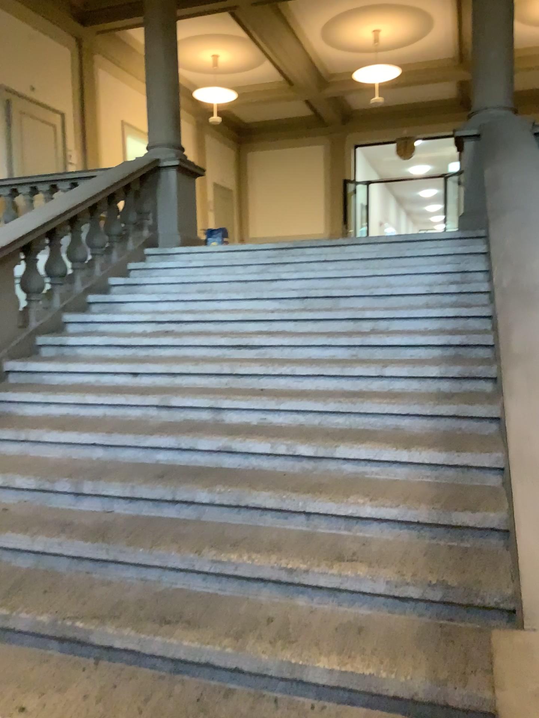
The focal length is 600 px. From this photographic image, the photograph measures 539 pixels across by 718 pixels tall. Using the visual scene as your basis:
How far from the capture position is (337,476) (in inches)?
108

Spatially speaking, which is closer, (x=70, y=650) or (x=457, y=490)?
(x=70, y=650)

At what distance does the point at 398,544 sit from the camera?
2334mm

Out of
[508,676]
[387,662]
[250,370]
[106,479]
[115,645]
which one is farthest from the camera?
[250,370]

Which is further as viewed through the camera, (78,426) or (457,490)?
(78,426)

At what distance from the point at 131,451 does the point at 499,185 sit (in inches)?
102

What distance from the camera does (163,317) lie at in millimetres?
4684

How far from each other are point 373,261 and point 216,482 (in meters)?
2.72

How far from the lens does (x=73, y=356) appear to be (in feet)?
14.0

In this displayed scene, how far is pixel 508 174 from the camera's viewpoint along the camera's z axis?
3.48 meters

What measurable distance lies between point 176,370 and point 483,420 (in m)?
1.90

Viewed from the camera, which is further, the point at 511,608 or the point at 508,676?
the point at 511,608

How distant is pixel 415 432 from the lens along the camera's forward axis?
294 cm

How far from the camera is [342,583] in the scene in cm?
217

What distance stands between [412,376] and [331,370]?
481 millimetres

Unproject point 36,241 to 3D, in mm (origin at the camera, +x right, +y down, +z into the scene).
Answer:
(-1753, -832, 4531)

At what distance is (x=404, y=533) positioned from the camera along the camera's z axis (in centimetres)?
240

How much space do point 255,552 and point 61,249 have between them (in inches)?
132

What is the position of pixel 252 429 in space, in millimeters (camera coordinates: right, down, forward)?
(-84, 416, 3197)

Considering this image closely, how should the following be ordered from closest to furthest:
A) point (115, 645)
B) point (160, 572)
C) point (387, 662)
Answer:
point (387, 662)
point (115, 645)
point (160, 572)

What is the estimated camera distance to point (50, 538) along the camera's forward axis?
2621mm

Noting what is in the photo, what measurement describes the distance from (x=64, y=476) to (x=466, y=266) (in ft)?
10.6

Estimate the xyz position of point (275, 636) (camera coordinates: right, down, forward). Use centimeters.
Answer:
(2, 97, 203)
